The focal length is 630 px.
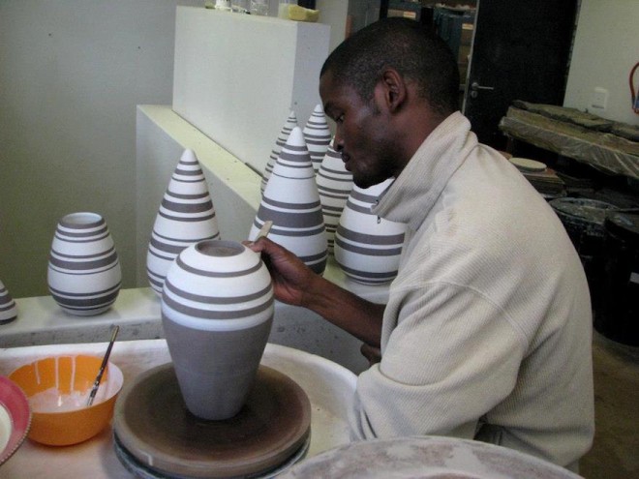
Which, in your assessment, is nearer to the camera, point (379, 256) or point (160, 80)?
point (379, 256)

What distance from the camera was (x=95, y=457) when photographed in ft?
3.41

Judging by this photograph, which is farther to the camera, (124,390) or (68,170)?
(68,170)

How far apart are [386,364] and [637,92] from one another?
12.4ft

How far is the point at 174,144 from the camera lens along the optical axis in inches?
109

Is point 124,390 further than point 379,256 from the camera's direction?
No

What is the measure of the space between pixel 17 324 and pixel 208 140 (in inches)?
65.8

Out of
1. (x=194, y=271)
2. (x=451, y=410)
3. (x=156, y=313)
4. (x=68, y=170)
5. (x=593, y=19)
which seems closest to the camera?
(x=451, y=410)

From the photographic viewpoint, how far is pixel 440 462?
511mm

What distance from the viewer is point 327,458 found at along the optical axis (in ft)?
1.67

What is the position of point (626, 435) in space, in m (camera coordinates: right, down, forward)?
(1.20, 0.77, 2.48)

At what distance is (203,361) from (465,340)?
409 mm

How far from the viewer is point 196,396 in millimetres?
1021

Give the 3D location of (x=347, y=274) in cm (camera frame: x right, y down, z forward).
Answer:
(7, 9, 155)

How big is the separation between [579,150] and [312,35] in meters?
2.40

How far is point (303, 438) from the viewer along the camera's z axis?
103cm

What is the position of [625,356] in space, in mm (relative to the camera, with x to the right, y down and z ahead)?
(1481, 566, 3066)

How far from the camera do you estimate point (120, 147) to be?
3.77 metres

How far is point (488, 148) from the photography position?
1.06 m

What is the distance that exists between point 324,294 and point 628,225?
228cm

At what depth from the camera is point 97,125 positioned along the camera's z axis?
366 cm

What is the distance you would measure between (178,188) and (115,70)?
2.53 m

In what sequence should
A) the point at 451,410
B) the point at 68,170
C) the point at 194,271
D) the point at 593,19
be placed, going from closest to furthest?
the point at 451,410 < the point at 194,271 < the point at 68,170 < the point at 593,19
